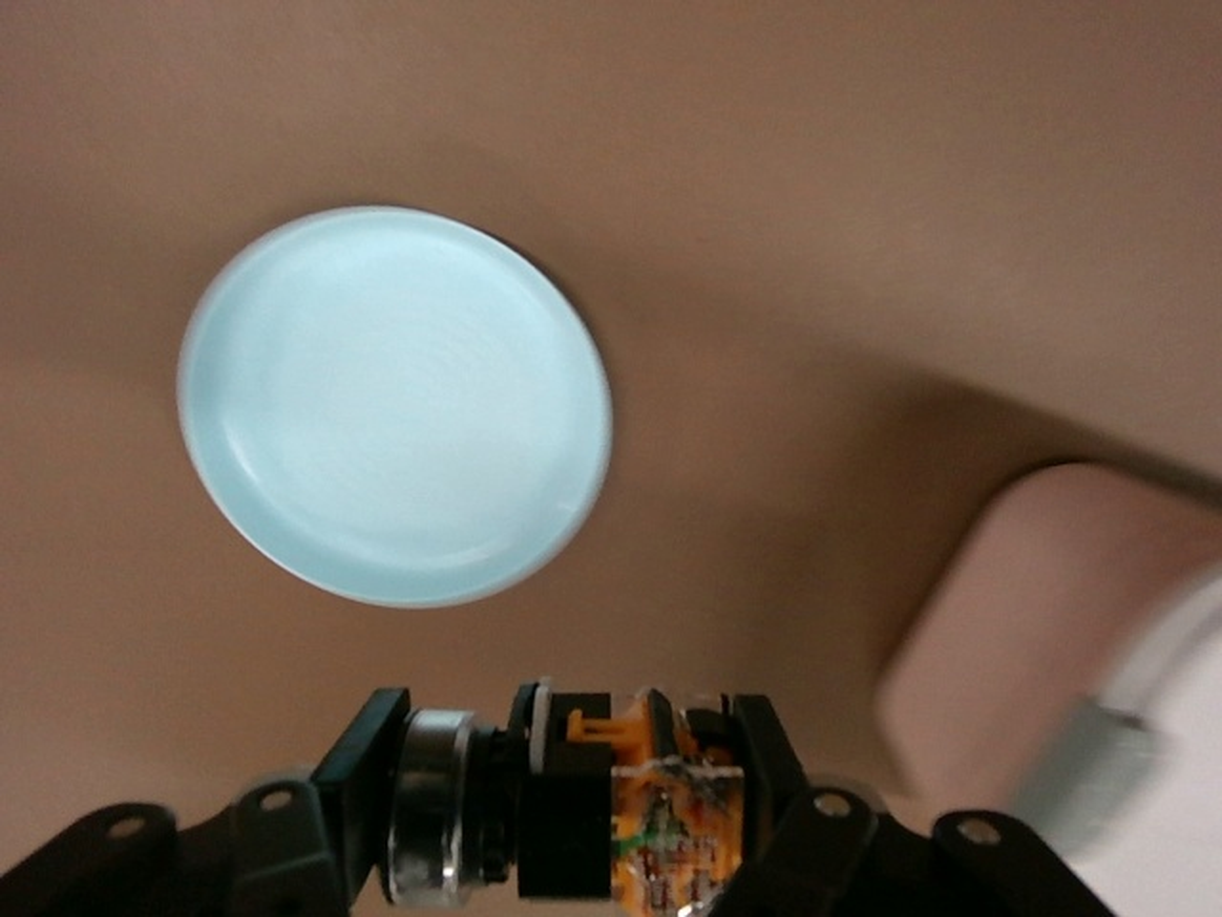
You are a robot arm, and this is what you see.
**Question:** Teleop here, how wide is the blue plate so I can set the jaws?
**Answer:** Probably around 18.7cm.

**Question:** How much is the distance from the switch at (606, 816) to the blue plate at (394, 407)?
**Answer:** About 25.4cm apart.

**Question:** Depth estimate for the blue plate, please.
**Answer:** It's roughly 34.1cm from the lens.

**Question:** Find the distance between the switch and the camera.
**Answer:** 12.4cm.

